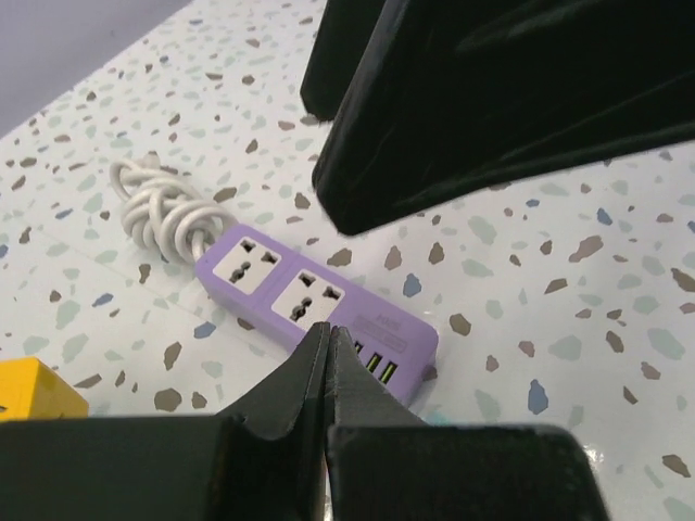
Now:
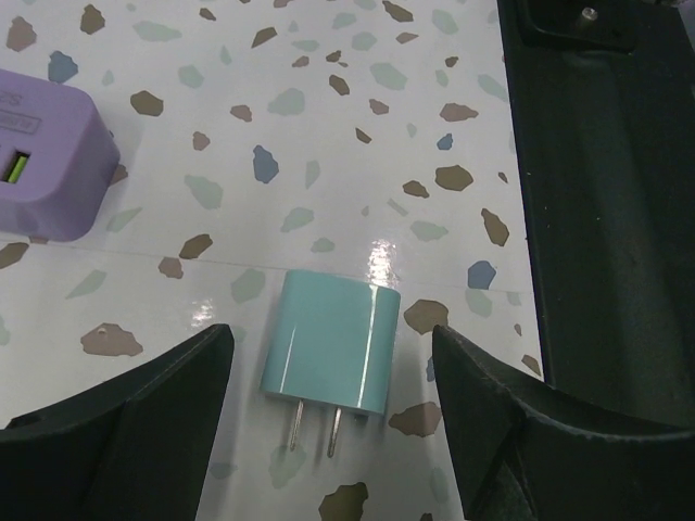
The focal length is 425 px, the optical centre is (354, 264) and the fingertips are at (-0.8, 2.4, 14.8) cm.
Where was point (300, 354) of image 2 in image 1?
out of view
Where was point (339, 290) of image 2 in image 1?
out of view
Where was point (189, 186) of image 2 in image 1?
[477, 398]
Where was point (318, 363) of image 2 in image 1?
out of view
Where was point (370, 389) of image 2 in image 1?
out of view
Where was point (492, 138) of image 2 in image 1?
out of view
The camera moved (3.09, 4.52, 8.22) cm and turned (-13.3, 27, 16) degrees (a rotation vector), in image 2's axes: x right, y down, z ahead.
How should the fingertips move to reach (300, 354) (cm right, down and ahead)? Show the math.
Same point in image 1: out of view, so can't triangulate
Estimated depth ≈ 13.5 cm
Right of the camera = (x - centre x) × depth / focal length = (300 - 354) × 13.5 / 425 = -1.7 cm
Down from the camera = (y - centre y) × depth / focal length = (354 - 264) × 13.5 / 425 = 2.9 cm
Offset = (right, down, depth) - fingertips = (-1.7, 2.9, 13.5) - (-0.8, 2.4, 14.8) = (-0.9, 0.5, -1.3) cm
Between the fingers? yes
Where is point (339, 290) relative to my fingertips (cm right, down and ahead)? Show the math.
Same point in image 1: out of view, so can't triangulate
Estimated depth ≈ 14.5 cm
Right of the camera = (x - centre x) × depth / focal length = (339 - 354) × 14.5 / 425 = -0.5 cm
Down from the camera = (y - centre y) × depth / focal length = (290 - 264) × 14.5 / 425 = 0.9 cm
Offset = (right, down, depth) - fingertips = (-0.5, 0.9, 14.5) - (-0.8, 2.4, 14.8) = (0.3, -1.5, -0.3) cm
Between the fingers? maybe
